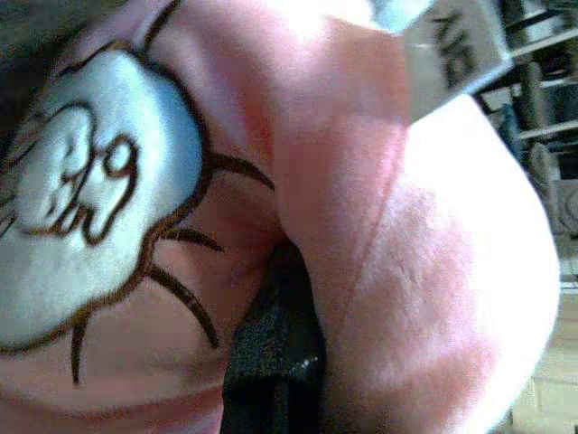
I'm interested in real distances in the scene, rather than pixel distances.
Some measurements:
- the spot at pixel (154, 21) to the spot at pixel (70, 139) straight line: 4 centimeters
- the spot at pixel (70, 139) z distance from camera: 9 centimeters
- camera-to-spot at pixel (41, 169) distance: 9 centimeters
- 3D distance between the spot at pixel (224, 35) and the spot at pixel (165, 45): 2 centimeters
